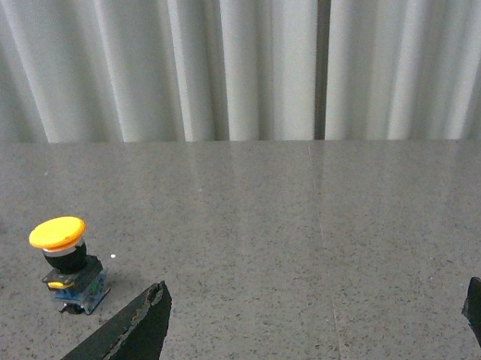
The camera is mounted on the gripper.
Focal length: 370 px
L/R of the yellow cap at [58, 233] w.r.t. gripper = left
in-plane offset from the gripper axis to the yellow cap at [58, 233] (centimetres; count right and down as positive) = -17.8, 8.8
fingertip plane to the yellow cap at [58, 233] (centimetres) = 15.9
